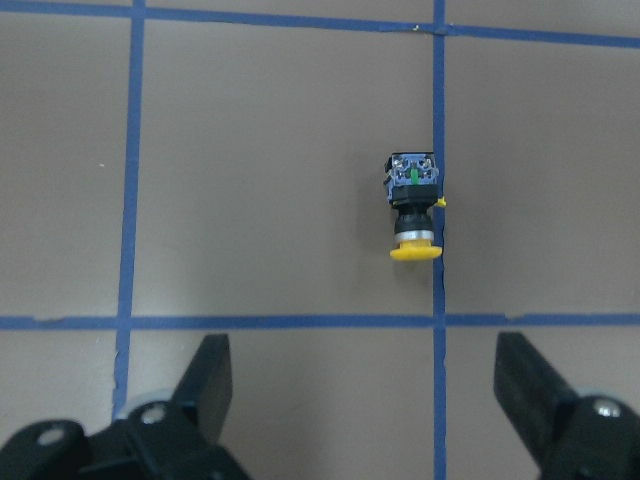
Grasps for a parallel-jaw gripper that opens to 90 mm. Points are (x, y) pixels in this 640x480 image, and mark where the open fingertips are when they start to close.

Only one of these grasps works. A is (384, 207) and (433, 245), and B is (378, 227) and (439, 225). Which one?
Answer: B

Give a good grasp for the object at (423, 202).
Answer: [[371, 209], [451, 207]]

